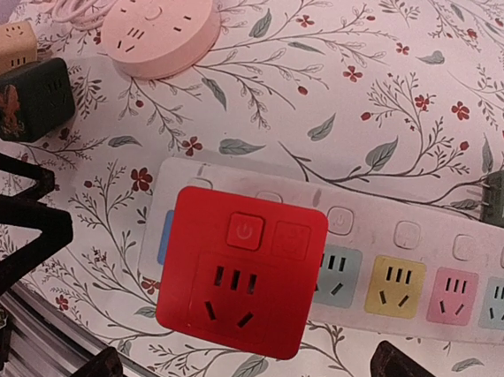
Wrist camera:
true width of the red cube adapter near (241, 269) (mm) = 59
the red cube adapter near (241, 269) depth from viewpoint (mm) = 110
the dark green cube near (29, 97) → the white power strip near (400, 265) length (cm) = 27.8
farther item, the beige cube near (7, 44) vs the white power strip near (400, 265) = beige cube
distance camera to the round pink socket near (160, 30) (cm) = 19.8
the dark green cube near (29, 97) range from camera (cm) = 17.7
